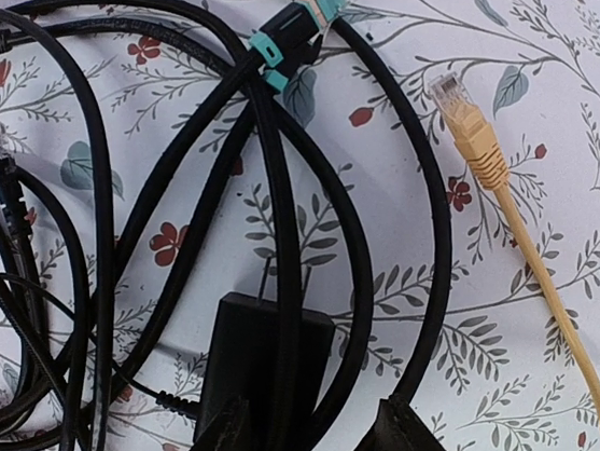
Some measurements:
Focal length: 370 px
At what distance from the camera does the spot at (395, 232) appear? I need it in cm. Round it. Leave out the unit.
13
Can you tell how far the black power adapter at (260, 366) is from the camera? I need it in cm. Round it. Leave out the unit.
10
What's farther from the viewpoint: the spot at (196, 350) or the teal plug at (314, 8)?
spot at (196, 350)
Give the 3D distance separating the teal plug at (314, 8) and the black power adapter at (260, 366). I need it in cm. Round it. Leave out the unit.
11
